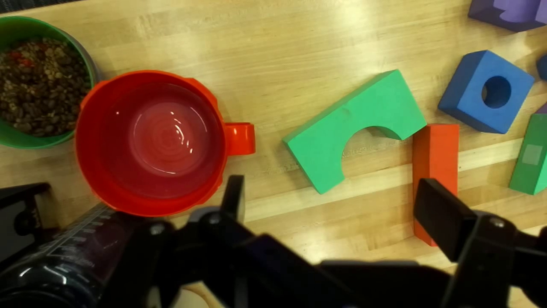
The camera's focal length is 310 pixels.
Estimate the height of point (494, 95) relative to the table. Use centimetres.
1.6 cm

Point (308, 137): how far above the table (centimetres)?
3.4 cm

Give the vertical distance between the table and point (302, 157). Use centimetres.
3.4 cm

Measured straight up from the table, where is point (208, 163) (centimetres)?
1.6 cm

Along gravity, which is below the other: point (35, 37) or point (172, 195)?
point (35, 37)

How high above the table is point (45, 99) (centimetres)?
2.4 cm

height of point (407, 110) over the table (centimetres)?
3.6 cm

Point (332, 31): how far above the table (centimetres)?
0.0 cm

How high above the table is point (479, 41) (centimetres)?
0.0 cm

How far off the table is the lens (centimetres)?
37.8 cm

